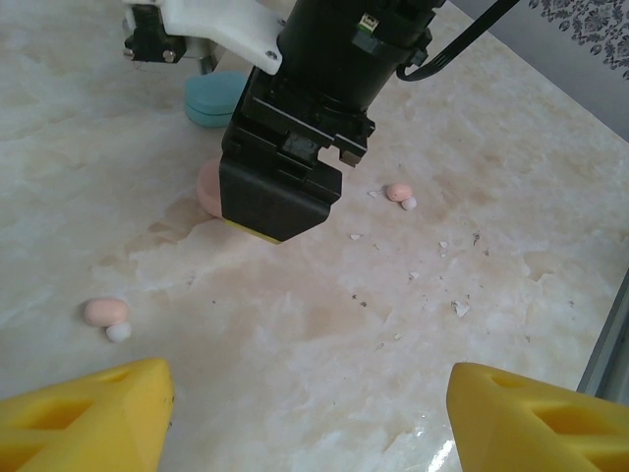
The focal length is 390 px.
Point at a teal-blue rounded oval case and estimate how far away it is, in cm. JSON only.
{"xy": [216, 98], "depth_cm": 29.7}
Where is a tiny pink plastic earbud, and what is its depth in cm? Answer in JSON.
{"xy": [398, 193], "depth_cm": 32.7}
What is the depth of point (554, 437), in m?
0.057
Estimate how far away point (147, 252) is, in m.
0.243
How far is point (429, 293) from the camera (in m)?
0.294
